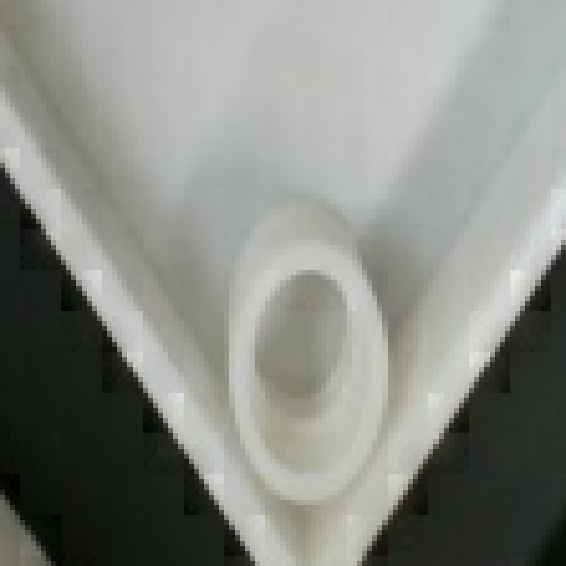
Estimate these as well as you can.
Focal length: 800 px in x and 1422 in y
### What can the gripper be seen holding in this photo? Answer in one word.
Nothing

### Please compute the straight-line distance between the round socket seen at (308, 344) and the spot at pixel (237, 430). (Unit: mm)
Approximately 23 mm.

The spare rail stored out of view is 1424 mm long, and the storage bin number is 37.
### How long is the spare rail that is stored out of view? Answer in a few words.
1424 mm

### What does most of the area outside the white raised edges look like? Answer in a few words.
A dark, nearly black surface

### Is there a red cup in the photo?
No, there is no red cup in the photo.

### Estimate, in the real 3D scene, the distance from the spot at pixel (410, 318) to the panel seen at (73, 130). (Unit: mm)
Approximately 83 mm.

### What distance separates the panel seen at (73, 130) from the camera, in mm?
Approximately 184 mm.

